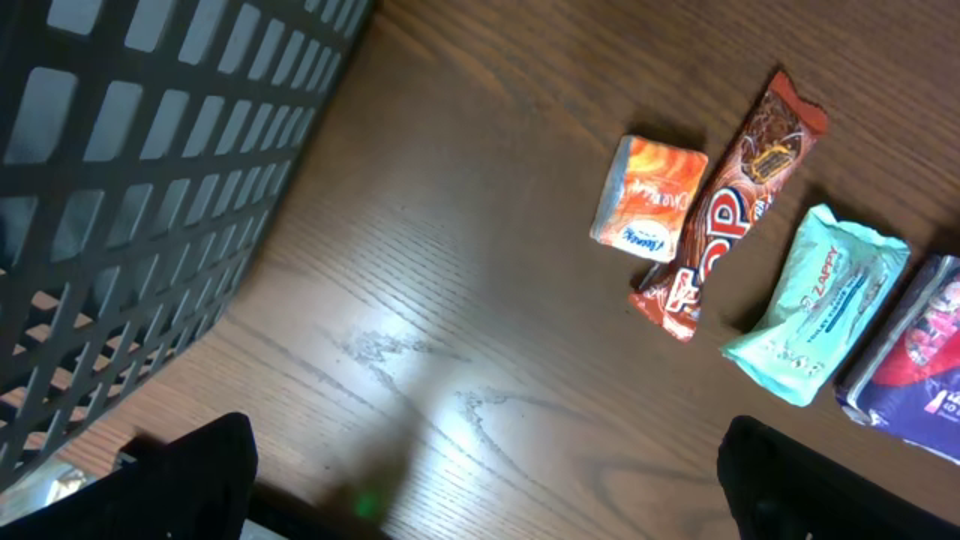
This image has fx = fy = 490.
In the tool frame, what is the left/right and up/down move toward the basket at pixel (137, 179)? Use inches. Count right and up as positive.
[-4.9, 1.0]
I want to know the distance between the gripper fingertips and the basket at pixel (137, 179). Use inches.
6.3
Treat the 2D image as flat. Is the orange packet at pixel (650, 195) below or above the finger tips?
above
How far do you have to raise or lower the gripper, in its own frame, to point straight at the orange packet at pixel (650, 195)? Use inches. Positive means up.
-0.9
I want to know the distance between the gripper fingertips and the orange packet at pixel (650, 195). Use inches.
10.0
